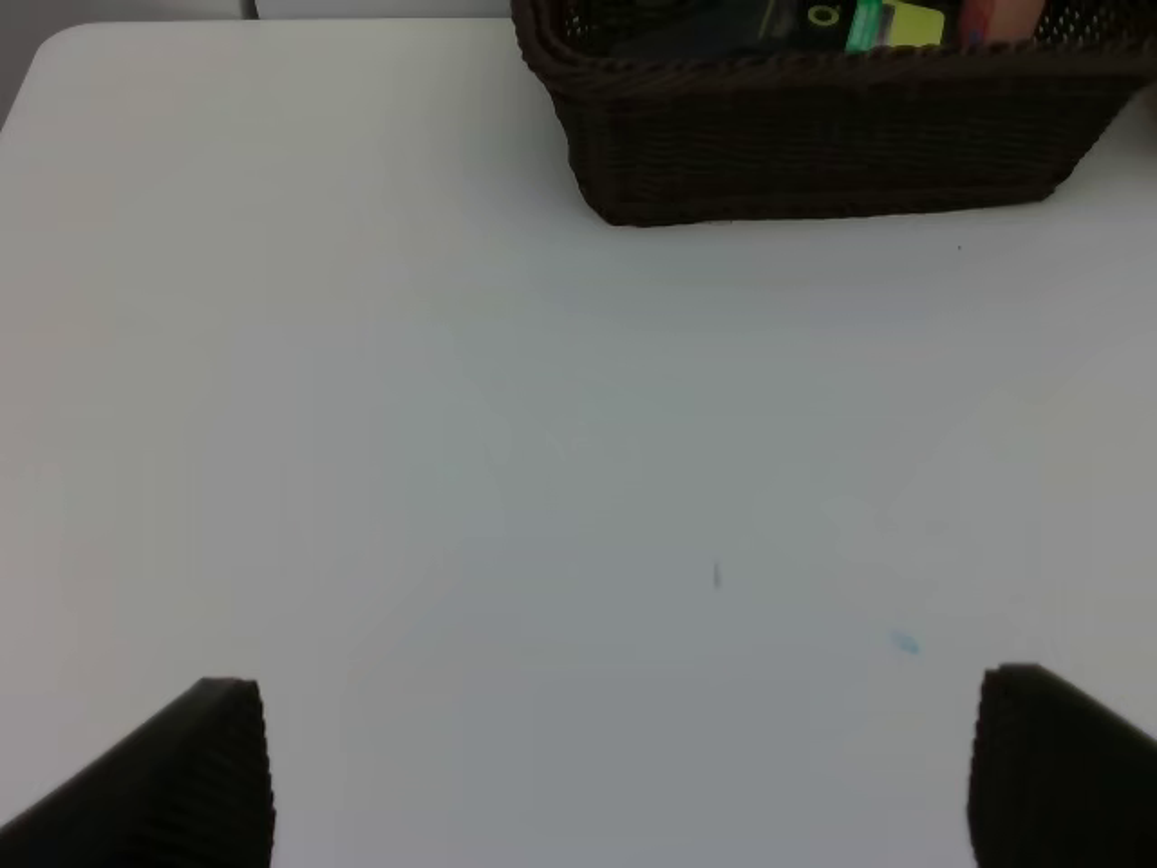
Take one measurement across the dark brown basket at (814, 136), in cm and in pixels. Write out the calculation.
True size ≈ 24.5 cm
Edge pixels: (557, 113), (1116, 113)
Size in pixels = 1116 - 557 = 559 px
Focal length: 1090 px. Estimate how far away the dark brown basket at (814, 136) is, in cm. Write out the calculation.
Depth = focal length × true size / size in pixels = 1090 × 24.5 / 559 = 47.8 cm
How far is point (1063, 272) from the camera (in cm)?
52.9
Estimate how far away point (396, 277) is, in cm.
51.6
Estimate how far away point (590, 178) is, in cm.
51.4
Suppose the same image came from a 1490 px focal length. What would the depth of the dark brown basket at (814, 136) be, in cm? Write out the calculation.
Depth = focal length × true size / size in pixels = 1490 × 24.5 / 559 = 65.3 cm
